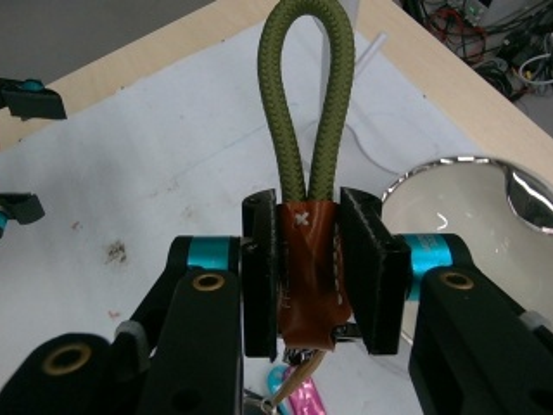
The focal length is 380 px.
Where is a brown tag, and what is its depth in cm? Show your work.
Pixel: (313, 306)
Endpoints: (314, 201), (314, 348)
Apparent size = 348 - 201 = 147 px
Actual size ≈ 3.8 cm
Distance from the camera = focal length · actual size / apparent size = 380 · 3.8 / 147 = 9.8 cm
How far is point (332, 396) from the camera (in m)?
0.28
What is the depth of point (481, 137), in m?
0.37
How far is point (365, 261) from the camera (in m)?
0.08
